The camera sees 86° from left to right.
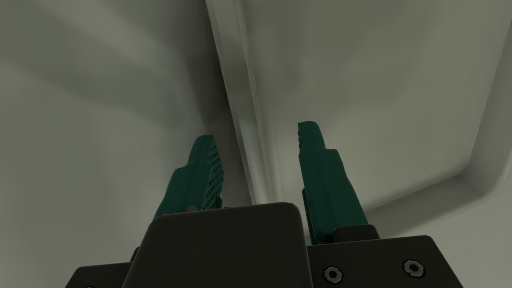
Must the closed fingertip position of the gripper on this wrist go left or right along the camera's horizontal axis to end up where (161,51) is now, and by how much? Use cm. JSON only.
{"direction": "left", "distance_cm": 5.4}

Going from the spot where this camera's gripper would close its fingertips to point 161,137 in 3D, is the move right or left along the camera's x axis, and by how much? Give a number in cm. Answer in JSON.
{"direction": "left", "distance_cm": 6.1}

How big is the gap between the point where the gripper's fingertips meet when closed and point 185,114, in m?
0.053

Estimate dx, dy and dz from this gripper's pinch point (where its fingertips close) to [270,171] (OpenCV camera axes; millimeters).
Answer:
(9, 18, 53)

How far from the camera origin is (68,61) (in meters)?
0.140

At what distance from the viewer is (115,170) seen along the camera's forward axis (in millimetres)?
175

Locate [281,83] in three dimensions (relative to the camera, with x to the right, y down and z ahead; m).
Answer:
(0.017, -0.039, 0.181)

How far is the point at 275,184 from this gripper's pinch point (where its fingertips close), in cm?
6.9

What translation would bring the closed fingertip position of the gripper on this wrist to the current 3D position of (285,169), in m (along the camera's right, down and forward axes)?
(0.021, 0.017, 0.058)

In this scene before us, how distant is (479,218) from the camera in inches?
14.67

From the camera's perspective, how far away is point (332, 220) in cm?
8.8

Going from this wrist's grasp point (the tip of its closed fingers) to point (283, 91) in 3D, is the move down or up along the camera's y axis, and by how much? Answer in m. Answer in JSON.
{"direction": "up", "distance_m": 0.038}

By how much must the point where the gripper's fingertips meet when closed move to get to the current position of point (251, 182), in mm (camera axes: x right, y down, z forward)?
(-4, 21, 14)

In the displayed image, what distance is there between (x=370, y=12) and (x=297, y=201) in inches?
5.94

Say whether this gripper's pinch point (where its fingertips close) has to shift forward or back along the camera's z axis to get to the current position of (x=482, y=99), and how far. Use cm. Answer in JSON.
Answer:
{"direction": "forward", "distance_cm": 9.6}

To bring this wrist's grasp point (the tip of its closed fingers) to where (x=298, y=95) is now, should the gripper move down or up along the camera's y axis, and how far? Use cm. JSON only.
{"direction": "up", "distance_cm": 3.6}

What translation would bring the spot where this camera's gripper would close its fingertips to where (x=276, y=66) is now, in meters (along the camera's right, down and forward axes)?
(0.011, -0.052, 0.016)

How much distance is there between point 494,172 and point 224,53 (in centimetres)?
30.3

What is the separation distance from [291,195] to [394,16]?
15.0 cm

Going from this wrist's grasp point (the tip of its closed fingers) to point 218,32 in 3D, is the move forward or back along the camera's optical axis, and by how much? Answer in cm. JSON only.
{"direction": "back", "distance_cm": 3.2}
